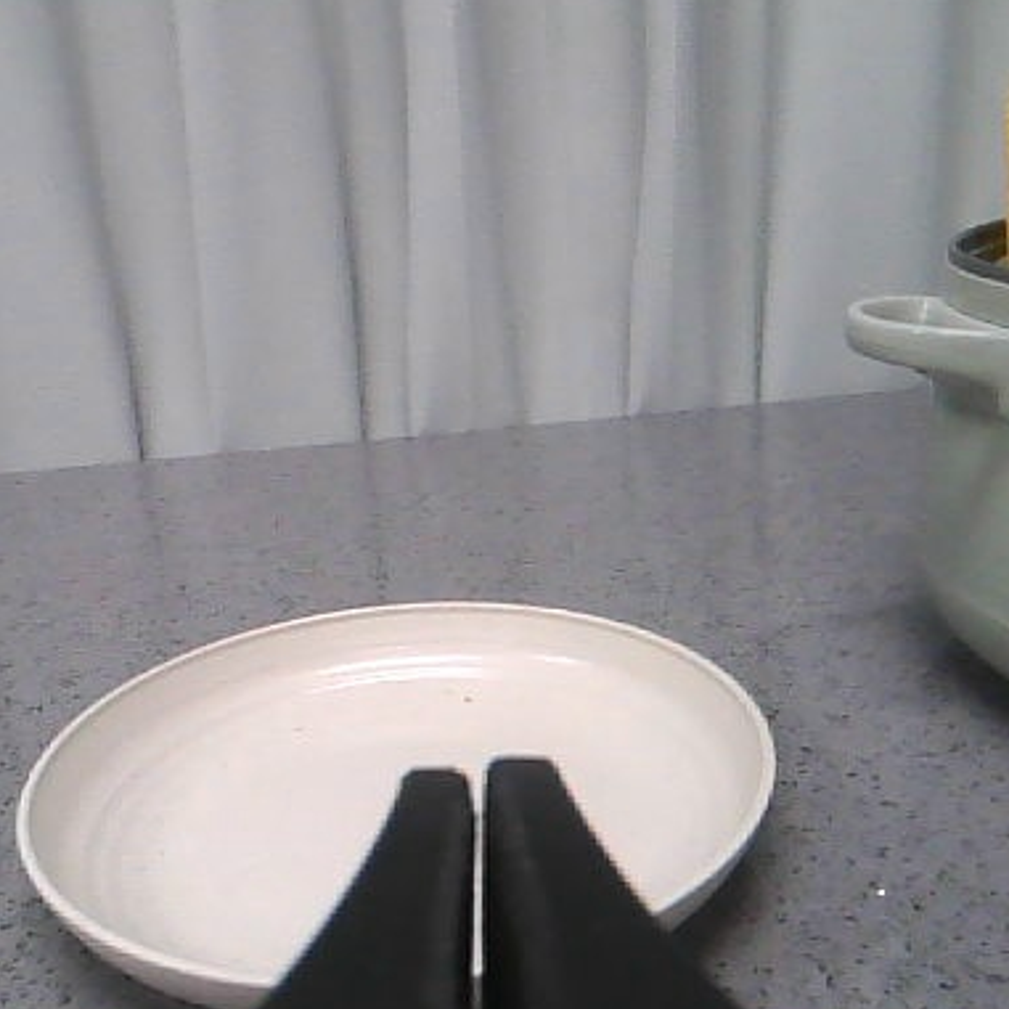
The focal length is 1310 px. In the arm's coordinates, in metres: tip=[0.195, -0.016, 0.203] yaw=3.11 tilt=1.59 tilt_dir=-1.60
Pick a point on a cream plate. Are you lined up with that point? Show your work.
Cream plate: pixel (199, 816)
Spot straight below the gripper: below the picture
Offset right in the picture ≈ -0.081 m
Offset up in the picture ≈ 0.212 m
Picture right, in the arm's axes = (cos(yaw), sin(yaw)) = (cos(3.11), sin(3.11)) = (-1.000, 0.032)
Picture up, in the arm's axes = (-sin(yaw), cos(yaw)) = (-0.032, -1.000)
Move = offset right * picture right + offset up * picture up = -0.081 * (-1.000, 0.032) + 0.212 * (-0.032, -1.000) = (0.074, -0.215) m
Target = tip + move = (0.195, -0.016) + (0.074, -0.215) = (0.269, -0.231) m
Distance to move = sqrt(0.074^2 + (-0.215)^2) = 0.227 m
Lined up (within 0.02 m)? 0.227 >= 0.02, so no
